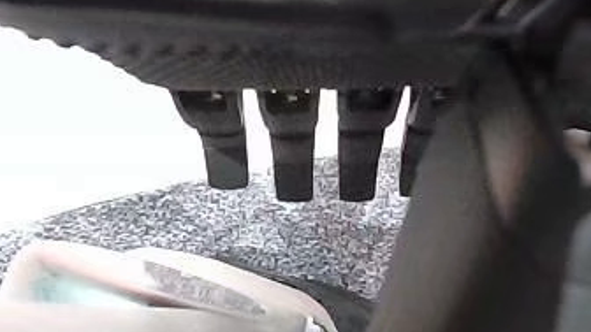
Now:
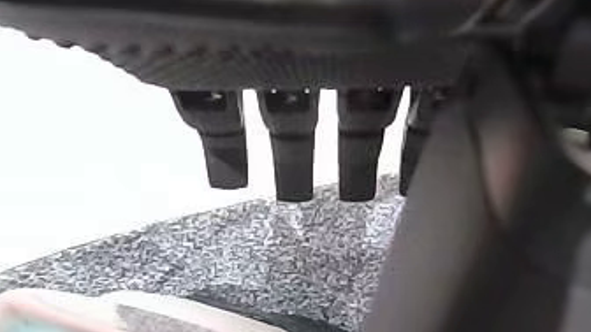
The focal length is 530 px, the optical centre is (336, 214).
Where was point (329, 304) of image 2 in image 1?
[348, 271]
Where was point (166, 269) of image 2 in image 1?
[189, 229]
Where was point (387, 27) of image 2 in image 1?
on the gripper
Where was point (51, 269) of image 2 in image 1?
[76, 223]
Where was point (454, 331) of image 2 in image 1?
on the gripper
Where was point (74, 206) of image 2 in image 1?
[100, 162]
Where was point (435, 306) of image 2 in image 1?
on the gripper
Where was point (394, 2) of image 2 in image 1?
on the gripper
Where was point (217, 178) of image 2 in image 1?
on the gripper
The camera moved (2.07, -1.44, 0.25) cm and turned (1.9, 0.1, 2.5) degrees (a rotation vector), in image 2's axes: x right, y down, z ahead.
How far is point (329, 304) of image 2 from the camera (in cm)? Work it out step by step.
Same point in image 1: (348, 271)
Lens distortion: small
Corrected for the turn = (348, 271) rotated by (-1.9, -0.1, -2.5) degrees = (350, 288)
Shift in x = 350 − 329 = 21 px
Pixels from centre = 350 − 336 = 14 px
Depth = (focal length × move right − pixels from centre × move ahead) / shift = (530 × 2.07 − 14 × 0.25) / 21 = (1097.1 − 3.5) / 21 = 1093.6 / 21 = 52.1 cm
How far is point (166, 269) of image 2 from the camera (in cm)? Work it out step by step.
Same point in image 1: (189, 229)
Lens distortion: small
Corrected for the turn = (189, 229) rotated by (-1.9, -0.1, -2.5) degrees = (189, 253)
Shift in x = 189 − 166 = 23 px
Pixels from centre = 189 − 336 = -147 px
Depth = (focal length × move right − pixels from centre × move ahead) / shift = (530 × 2.07 − (-147) × 0.25) / 23 = (1097.1 − (-36.75)) / 23 = 1133.85 / 23 = 49.3 cm
